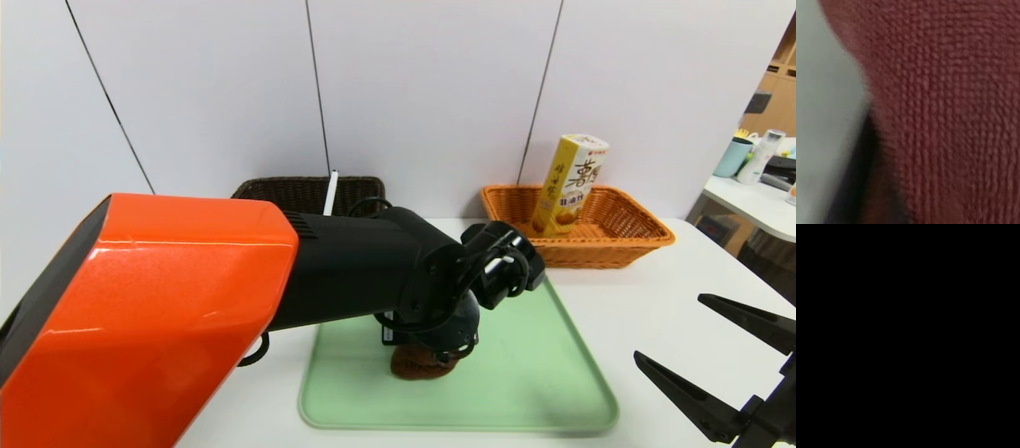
If I'm looking through this camera, how far away is the brown towel @ <986, 47>? [mm] Tell me briefly.

Its depth is about 76 millimetres.

distance from camera to pixel <850, 223>? [mm] Tell me briefly.

Around 80 millimetres.

What's the range from the camera to pixel <887, 63>? [mm] Tell me briefly.

81 millimetres from the camera.

What's the camera's distance to pixel <827, 58>? [mm] Tell me briefly.

About 147 millimetres.

